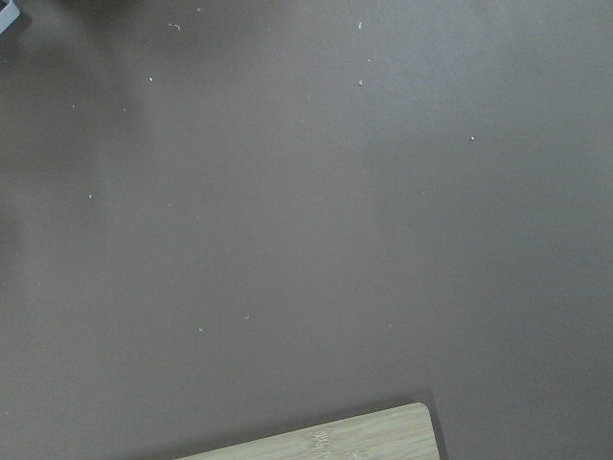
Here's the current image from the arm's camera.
Question: What's the distance to the surface at (283,125) from the camera position? Reply in plain English.
Answer: From where the picture was taken, the surface at (283,125) is about 38.1 cm away.

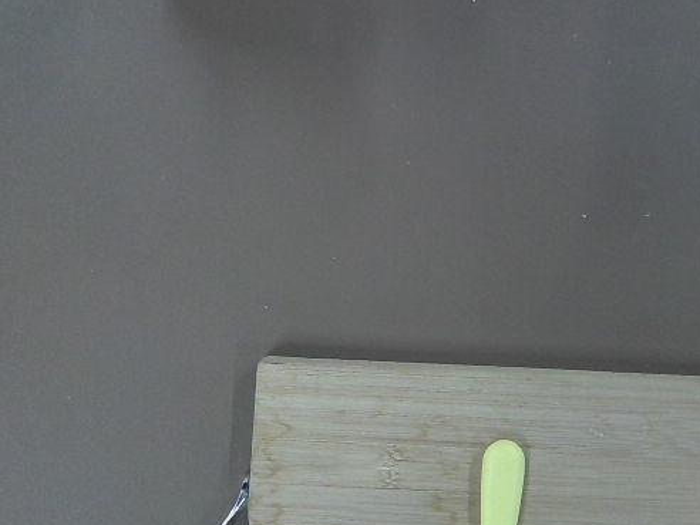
Question: What's the distance to the surface at (595,77) from the camera position? Reply in plain English.
Answer: From where the picture was taken, the surface at (595,77) is about 35.7 cm away.

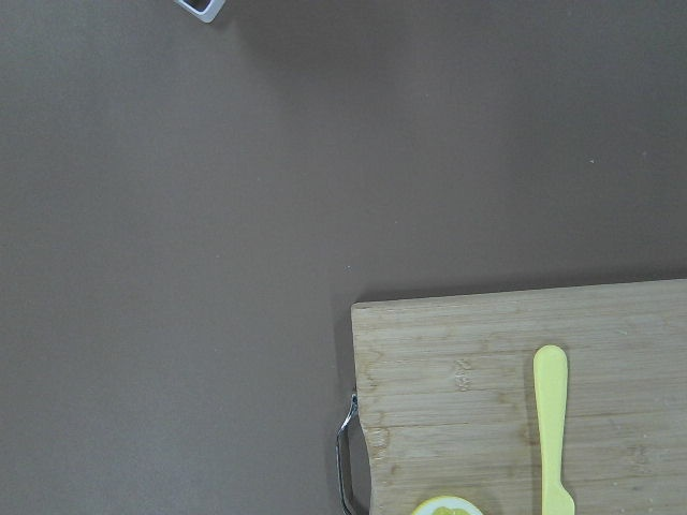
Question: What's the distance to the surface at (184,362) from the camera position? Reply in plain English.
Answer: From where the picture was taken, the surface at (184,362) is about 35.8 cm away.

